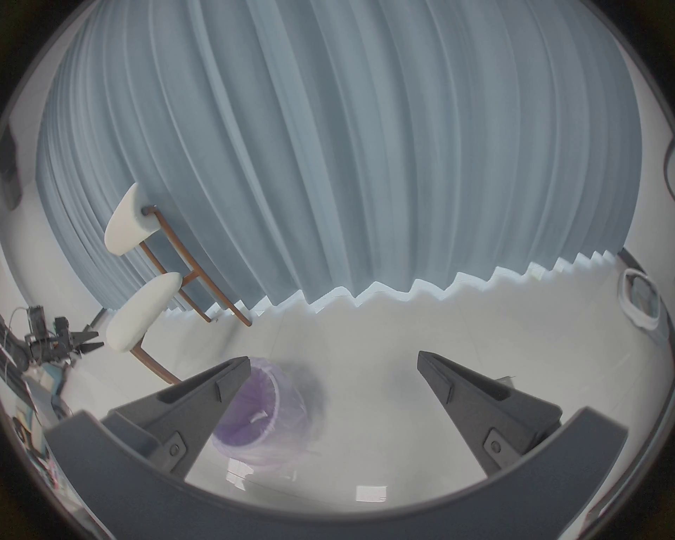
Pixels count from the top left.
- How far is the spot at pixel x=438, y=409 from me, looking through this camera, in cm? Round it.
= 40
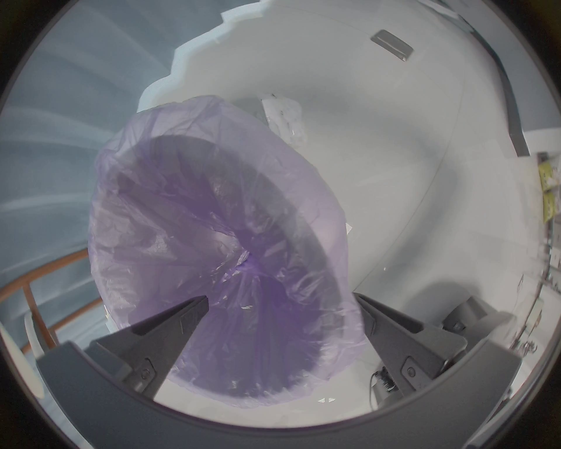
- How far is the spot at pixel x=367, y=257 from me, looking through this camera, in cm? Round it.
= 29
